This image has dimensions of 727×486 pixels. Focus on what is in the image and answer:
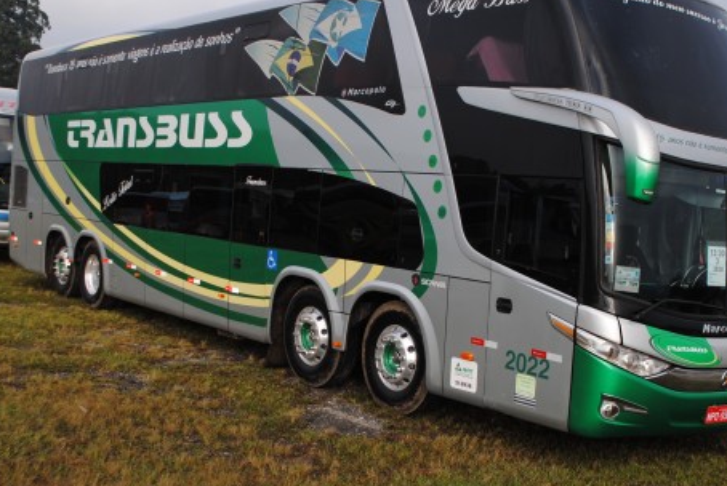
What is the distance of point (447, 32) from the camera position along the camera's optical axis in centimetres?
749

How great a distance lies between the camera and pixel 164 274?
1141 cm

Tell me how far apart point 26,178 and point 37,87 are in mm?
1554

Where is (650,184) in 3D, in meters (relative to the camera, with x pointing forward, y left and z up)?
(5.51, -1.82, 0.37)

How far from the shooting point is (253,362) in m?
10.0

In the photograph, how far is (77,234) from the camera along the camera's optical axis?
13487 mm

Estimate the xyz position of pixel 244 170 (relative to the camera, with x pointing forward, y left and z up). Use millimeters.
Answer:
(9825, 1345, 821)

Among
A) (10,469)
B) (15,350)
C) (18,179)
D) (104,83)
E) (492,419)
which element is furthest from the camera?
(18,179)

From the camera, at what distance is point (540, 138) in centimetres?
663

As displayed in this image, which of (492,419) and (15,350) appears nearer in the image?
(492,419)

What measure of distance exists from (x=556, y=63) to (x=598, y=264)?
1569 millimetres

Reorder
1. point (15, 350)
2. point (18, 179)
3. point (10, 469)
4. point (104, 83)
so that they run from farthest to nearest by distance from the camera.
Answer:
point (18, 179), point (104, 83), point (15, 350), point (10, 469)

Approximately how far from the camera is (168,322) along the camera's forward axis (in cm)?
1251

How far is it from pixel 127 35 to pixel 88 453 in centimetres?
759

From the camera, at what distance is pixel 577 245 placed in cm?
633

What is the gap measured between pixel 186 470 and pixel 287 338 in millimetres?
3256

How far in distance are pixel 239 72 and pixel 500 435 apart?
5.09 metres

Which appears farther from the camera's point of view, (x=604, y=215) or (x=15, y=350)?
(x=15, y=350)

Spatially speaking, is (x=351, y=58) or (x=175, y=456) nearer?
(x=175, y=456)

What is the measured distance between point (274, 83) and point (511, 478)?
5.01m

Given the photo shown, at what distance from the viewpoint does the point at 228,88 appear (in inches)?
398

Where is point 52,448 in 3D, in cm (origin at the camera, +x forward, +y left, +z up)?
(647, 232, -153)

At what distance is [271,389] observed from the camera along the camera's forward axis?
8749 millimetres
